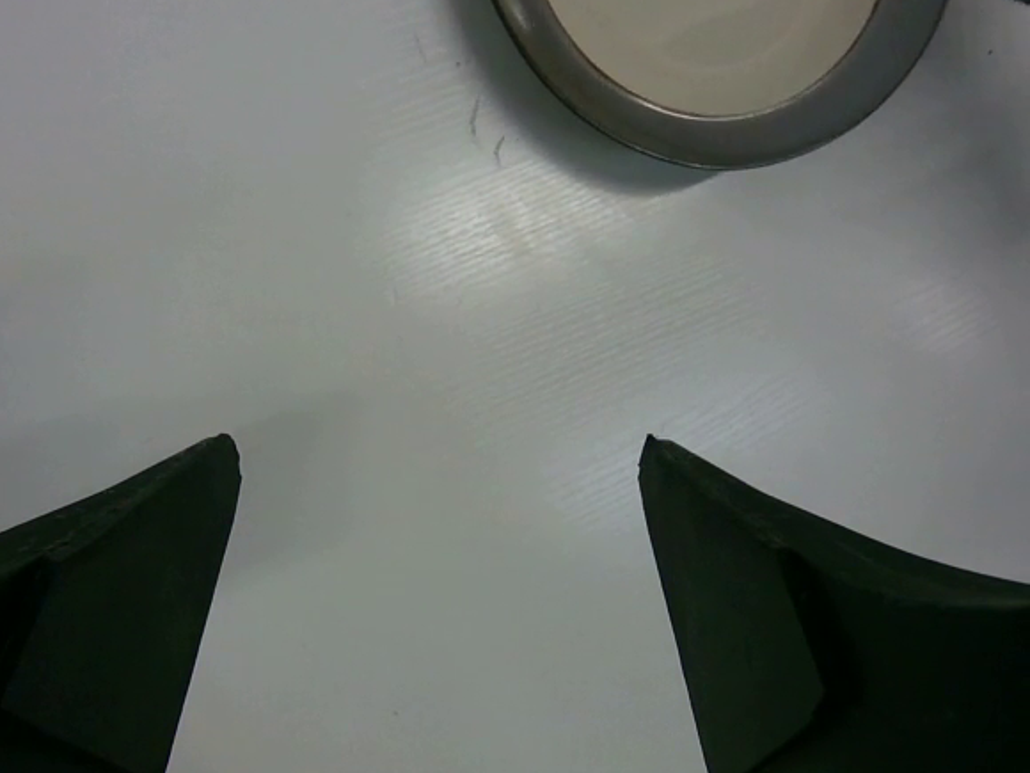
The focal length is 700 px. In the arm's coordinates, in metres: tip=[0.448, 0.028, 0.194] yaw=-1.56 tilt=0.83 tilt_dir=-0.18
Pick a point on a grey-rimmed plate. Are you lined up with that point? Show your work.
Grey-rimmed plate: at (814, 118)
Spot straight below the gripper: (374, 385)
Error right in the image: about 0.213 m
Error up in the image: about 0.127 m
Image right, in the arm's axes = (cos(yaw), sin(yaw)) = (cos(-1.56), sin(-1.56)) = (0.011, -1.000)
Image up, in the arm's axes = (-sin(yaw), cos(yaw)) = (1.000, 0.011)
Move = error right * image right + error up * image up = 0.213 * (0.011, -1.000) + 0.127 * (1.000, 0.011) = (0.129, -0.212) m
Goal = tip + move = (0.448, 0.028) + (0.129, -0.212) = (0.577, -0.184) m
Length of the move = sqrt(0.129^2 + (-0.212)^2) = 0.248 m
Lined up (within 0.02 m)? 0.248 >= 0.02, so no
